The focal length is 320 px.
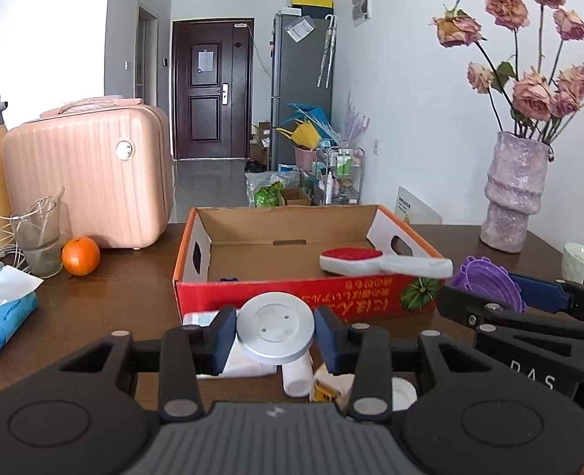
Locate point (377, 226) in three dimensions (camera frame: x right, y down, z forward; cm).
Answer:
(15.0, -1.8, 55.9)

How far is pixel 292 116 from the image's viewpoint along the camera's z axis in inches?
108.42

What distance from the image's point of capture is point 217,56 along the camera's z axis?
3.969 m

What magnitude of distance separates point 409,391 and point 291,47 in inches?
117.45

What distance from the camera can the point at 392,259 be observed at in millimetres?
370

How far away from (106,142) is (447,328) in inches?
21.07

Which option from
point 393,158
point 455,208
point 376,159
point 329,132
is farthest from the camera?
point 329,132

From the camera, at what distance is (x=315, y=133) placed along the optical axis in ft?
8.253

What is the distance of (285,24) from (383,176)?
5.952ft

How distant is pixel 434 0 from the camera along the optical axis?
1.017m

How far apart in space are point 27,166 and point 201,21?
4472 mm

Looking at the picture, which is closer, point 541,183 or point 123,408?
point 123,408

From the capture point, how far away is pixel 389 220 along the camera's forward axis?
528 mm

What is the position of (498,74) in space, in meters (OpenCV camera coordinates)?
(0.348, -0.267, 0.411)

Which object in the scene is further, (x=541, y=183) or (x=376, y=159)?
(x=376, y=159)

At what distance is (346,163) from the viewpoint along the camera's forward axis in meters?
1.925

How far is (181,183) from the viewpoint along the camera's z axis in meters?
3.530

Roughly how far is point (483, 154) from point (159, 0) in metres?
4.128

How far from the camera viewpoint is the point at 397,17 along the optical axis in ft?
4.524

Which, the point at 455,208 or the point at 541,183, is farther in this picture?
the point at 455,208

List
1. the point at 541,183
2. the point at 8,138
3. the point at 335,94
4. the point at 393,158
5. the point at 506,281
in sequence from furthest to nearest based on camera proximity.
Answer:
the point at 335,94 > the point at 393,158 > the point at 541,183 > the point at 8,138 > the point at 506,281

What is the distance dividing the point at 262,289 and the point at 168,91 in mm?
4521

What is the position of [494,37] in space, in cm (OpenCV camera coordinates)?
(66.3, -63.5, 74.3)
